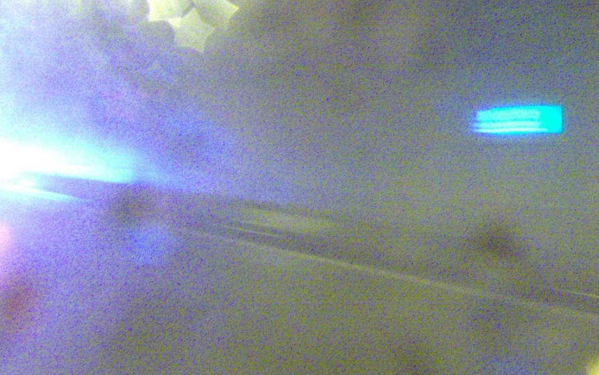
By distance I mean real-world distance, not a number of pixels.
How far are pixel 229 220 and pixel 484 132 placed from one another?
223 inches

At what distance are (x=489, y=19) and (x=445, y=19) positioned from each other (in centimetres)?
62

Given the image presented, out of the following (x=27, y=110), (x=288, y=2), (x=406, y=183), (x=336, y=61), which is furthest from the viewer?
(x=27, y=110)

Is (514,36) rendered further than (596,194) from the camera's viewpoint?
Yes

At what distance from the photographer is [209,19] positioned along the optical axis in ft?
36.9

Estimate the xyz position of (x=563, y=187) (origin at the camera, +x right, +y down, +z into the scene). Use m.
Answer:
(2.82, 0.03, 6.05)

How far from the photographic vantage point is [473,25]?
684 centimetres

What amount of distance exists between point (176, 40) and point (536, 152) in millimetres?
8202

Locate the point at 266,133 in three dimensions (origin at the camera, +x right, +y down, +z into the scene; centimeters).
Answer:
(-54, -91, 1034)

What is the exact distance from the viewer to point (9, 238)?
974 cm

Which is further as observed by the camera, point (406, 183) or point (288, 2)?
point (288, 2)

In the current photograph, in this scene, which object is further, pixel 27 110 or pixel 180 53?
pixel 27 110

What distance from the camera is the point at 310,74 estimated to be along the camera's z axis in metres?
9.35

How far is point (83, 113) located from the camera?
1689 cm

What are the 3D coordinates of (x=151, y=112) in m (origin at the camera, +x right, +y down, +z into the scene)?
(-3.20, -1.64, 13.71)

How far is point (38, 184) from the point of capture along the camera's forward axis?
9936mm

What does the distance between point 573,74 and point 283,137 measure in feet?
16.9

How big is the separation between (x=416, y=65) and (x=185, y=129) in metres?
6.19

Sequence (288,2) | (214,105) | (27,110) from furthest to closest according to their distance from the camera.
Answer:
(27,110) → (214,105) → (288,2)

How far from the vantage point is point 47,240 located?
9.80 m

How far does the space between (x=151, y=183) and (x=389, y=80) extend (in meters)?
7.14

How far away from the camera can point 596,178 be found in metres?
5.78

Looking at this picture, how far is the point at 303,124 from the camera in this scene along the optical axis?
953 centimetres
